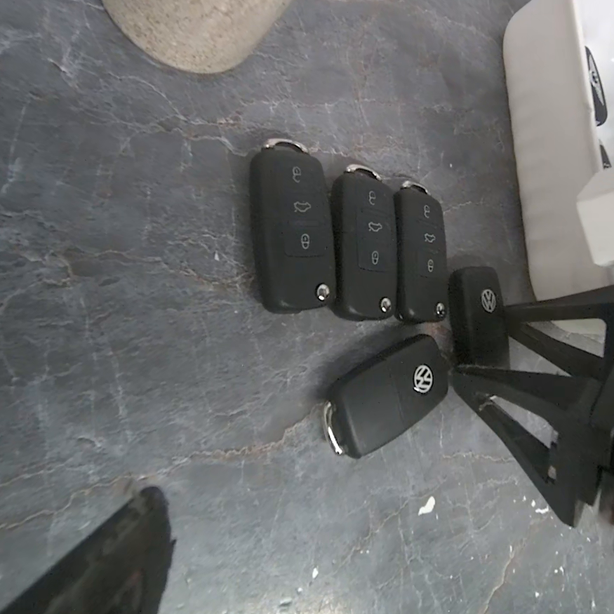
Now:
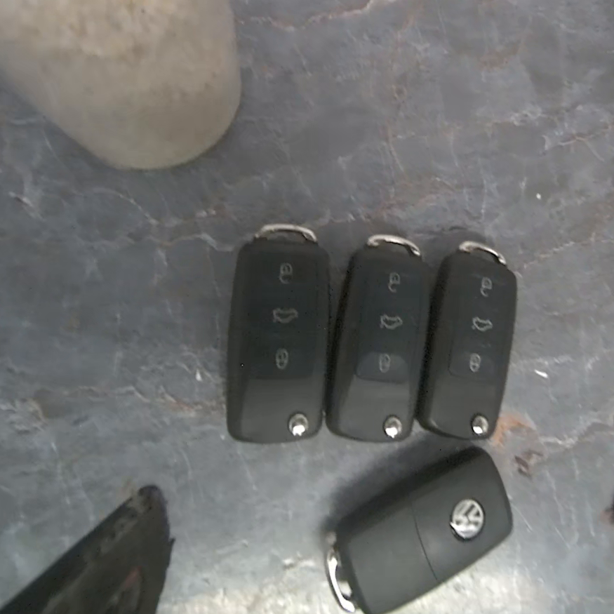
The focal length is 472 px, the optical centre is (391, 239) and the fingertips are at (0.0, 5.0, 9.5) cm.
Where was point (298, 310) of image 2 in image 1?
[312, 204]
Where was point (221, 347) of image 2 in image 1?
[236, 235]
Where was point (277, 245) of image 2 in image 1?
[287, 153]
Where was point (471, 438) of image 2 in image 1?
[429, 321]
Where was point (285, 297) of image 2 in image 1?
[300, 193]
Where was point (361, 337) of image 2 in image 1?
[356, 236]
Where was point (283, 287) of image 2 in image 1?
[297, 185]
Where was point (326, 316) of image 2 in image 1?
[329, 216]
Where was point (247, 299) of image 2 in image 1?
[269, 193]
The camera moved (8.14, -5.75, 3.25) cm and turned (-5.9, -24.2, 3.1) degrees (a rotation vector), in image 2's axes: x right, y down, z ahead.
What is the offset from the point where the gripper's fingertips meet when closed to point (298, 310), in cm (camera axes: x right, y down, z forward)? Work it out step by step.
Match in image 1: (312, 204)
Lens distortion: small
Corrected for the turn = (312, 204) rotated by (5.9, 24.2, -3.1) degrees = (512, 152)
Disparity in x = 512 − 298 = 214 px
Pixels from centre = 512 − 391 = 121 px
Depth = (focal length × move right − pixels from centre × move ahead) / disparity = (472 × 8.14 − 121 × 3.25) / 214 = (3842.08 − 393.25) / 214 = 3448.83 / 214 = 16.1 cm
Right of the camera = (x − centre x) × depth / focal length = (298 − 391) × 16.1 / 472 = -3.2 cm
Down from the camera = (y − centre y) × depth / focal length = (310 − 239) × 16.1 / 472 = 2.4 cm
Offset = (right, down, depth) − fingertips = (-3.2, 2.4, 16.1) − (0.0, 5.0, 9.5) = (-3.2, -2.6, 6.6) cm
Is that point where the fingertips would close? no
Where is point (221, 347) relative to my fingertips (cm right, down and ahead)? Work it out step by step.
Match in image 1: (236, 235)
Lens distortion: small
Corrected for the turn = (236, 235) rotated by (5.9, 24.2, -3.1) degrees = (439, 190)
Disparity in x = 439 − 221 = 218 px
Pixels from centre = 439 − 391 = 48 px
Depth = (focal length × move right − pixels from centre × move ahead) / disparity = (472 × 8.14 − 48 × 3.25) / 218 = (3842.08 − 156) / 218 = 3686.08 / 218 = 16.9 cm
Right of the camera ≈ -6.1 cm
Down from the camera ≈ 3.6 cm
Offset = (right, down, depth) − fingertips = (-6.1, 3.6, 16.9) − (0.0, 5.0, 9.5) = (-6.1, -1.4, 7.4) cm
Is that point where the fingertips would close? no
